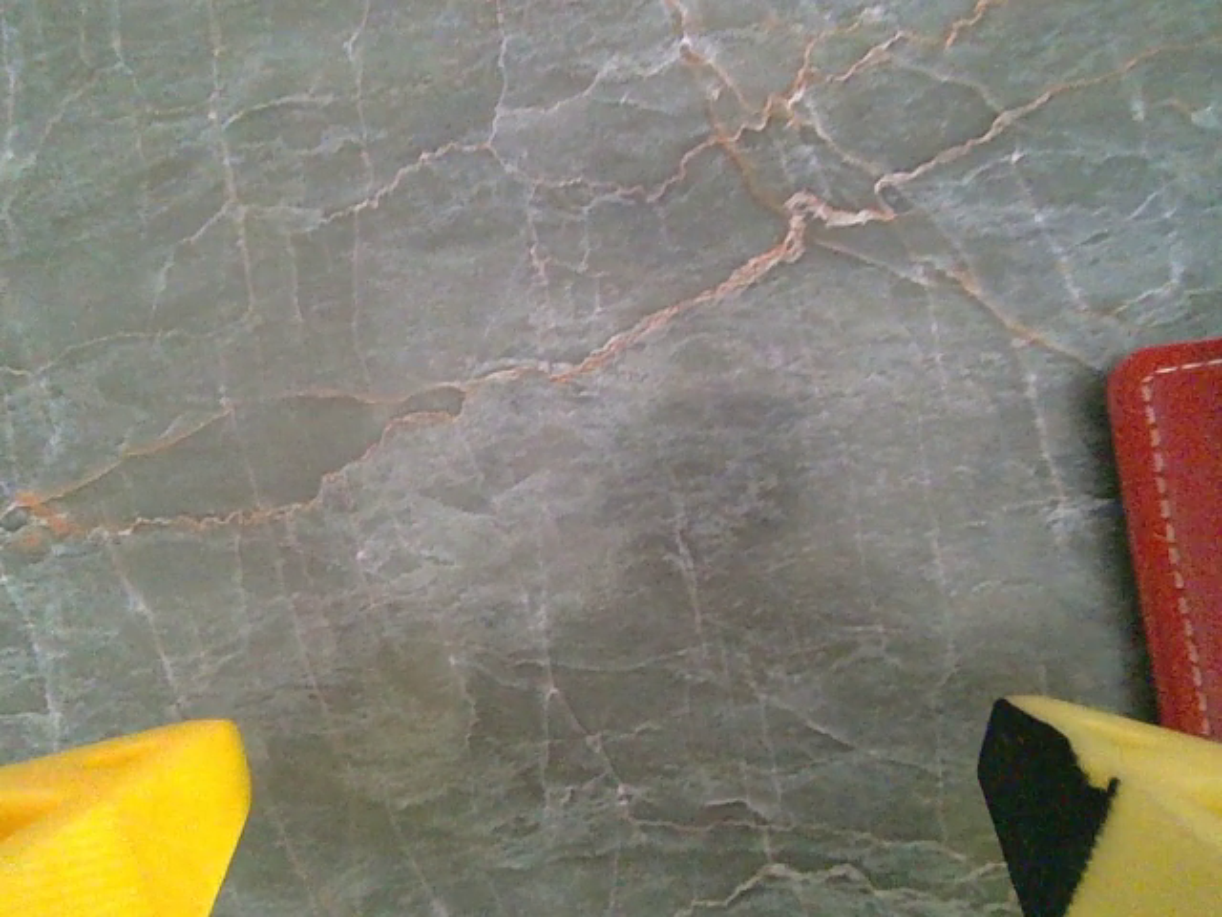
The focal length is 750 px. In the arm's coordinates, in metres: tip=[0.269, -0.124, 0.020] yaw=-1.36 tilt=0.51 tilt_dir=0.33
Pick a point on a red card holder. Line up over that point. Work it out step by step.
Red card holder: at (1165, 392)
Where the gripper would land: (617, 711)
Error right in the image ≈ 0.069 m
Error up in the image ≈ 0.041 m
Image right, in the arm's axes = (cos(yaw), sin(yaw)) = (cos(-1.36), sin(-1.36)) = (0.209, -0.978)
Image up, in the arm's axes = (-sin(yaw), cos(yaw)) = (0.978, 0.209)
Move = error right × image right + error up × image up = 0.069 × (0.209, -0.978) + 0.041 × (0.978, 0.209) = (0.055, -0.059) m
Target = tip + move = (0.269, -0.124) + (0.055, -0.059) = (0.324, -0.183) m
Distance to move = √(0.055² + (-0.059)²) = 0.081 m
Already lined up (within 0.02 m)? 0.081 ≥ 0.02, so no
